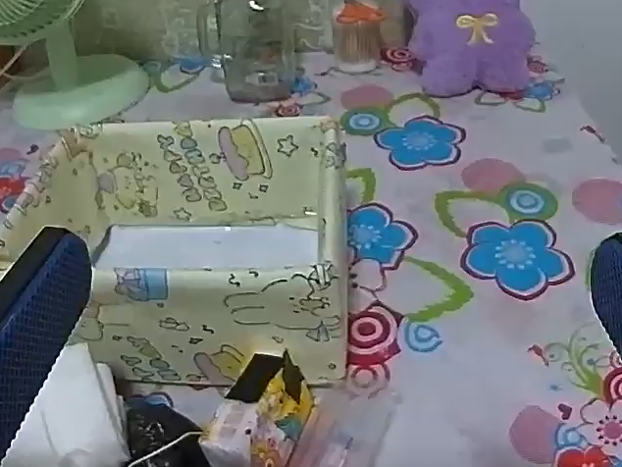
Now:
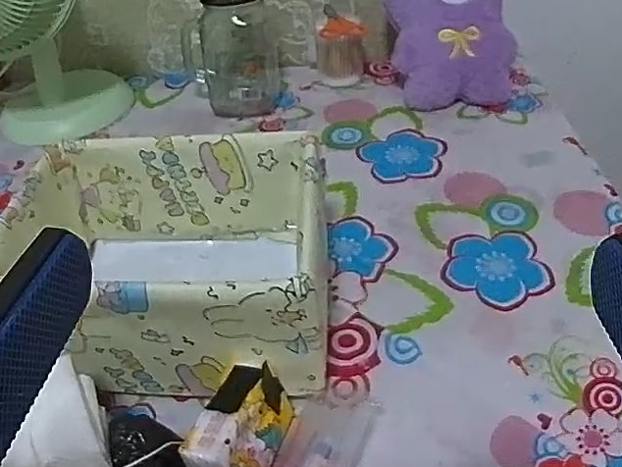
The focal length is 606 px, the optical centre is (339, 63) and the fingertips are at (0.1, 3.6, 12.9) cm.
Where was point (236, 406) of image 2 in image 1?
[256, 395]
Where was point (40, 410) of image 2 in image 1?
[52, 403]
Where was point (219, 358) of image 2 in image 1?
[238, 346]
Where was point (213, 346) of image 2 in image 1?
[233, 334]
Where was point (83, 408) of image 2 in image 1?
[101, 398]
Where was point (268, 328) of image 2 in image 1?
[289, 315]
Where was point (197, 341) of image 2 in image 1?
[217, 330]
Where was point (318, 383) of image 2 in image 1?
[338, 371]
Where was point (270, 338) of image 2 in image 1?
[290, 326]
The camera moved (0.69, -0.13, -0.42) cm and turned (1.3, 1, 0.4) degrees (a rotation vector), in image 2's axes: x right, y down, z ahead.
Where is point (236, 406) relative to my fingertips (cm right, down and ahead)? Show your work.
Same point in image 1: (256, 395)
Lens distortion: too large to triangulate
Depth by eye ~ 25.3 cm
Right of the camera ~ -5.0 cm
Down from the camera ~ 16.4 cm
Offset = (right, down, depth) - fingertips = (-5.0, 16.4, 25.3) - (0.1, 3.6, 12.9) = (-5.1, 12.8, 12.4) cm
Is that point where the fingertips would close? no
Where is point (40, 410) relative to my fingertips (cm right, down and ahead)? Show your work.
Same point in image 1: (52, 403)
Lens distortion: too large to triangulate
Depth by eye ~ 22.6 cm
Right of the camera ~ -14.1 cm
Down from the camera ~ 16.4 cm
Offset = (right, down, depth) - fingertips = (-14.1, 16.4, 22.6) - (0.1, 3.6, 12.9) = (-14.2, 12.8, 9.7) cm
Is that point where the fingertips would close? no
